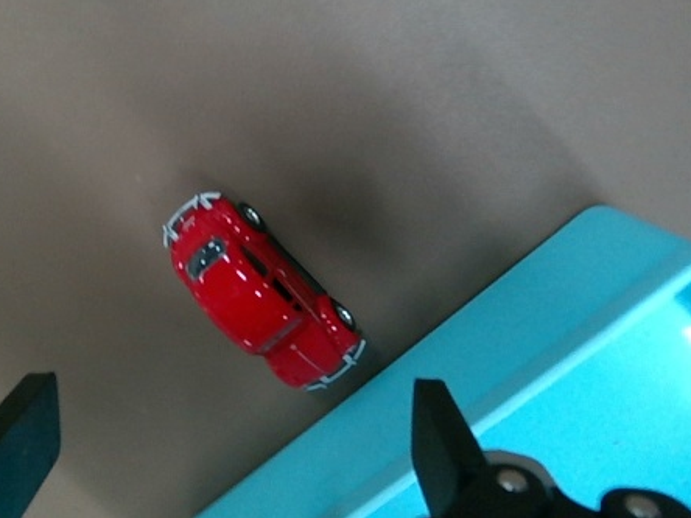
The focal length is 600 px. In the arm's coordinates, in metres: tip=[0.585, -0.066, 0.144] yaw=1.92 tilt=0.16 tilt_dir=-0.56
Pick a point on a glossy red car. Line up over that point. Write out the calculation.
Glossy red car: at (243, 279)
Spot straight below the gripper: (291, 231)
Gap right in the image: about -0.019 m
Gap up in the image: about -0.011 m
Image right, in the arm's axes = (cos(yaw), sin(yaw)) = (cos(1.92), sin(1.92)) = (-0.342, 0.940)
Image up, in the arm's axes = (-sin(yaw), cos(yaw)) = (-0.940, -0.342)
Move = gap right * image right + gap up * image up = -0.019 * (-0.342, 0.940) + (-0.011) * (-0.940, -0.342) = (0.017, -0.014) m
Target = tip + move = (0.585, -0.066) + (0.017, -0.014) = (0.602, -0.080) m
Length of the move = sqrt(0.017^2 + (-0.014)^2) = 0.022 m
Lined up before moving (within 0.02 m)? 0.022 >= 0.02, so no
